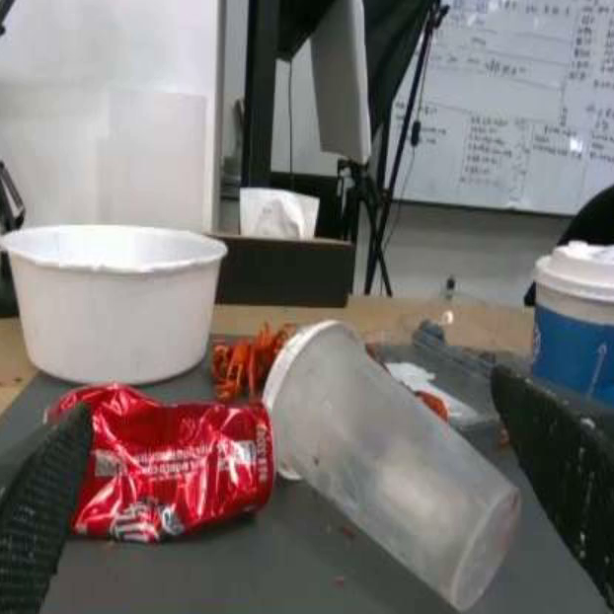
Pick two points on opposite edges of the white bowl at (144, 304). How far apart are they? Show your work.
True size ≈ 18.1 cm
Edges: (18, 302), (213, 306)
Size in the image = sqrt((213 - 18)^2 + (306 - 302)^2) = 195 px
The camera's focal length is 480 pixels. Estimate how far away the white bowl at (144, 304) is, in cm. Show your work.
Depth = focal length * true size / size in the image = 480 * 18.1 / 195 = 44.6 cm
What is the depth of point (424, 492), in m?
0.240
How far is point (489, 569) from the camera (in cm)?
24.6
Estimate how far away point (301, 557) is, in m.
0.271
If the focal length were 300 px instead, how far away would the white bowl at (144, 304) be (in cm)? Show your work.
Depth = focal length * true size / size in the image = 300 * 18.1 / 195 = 27.8 cm
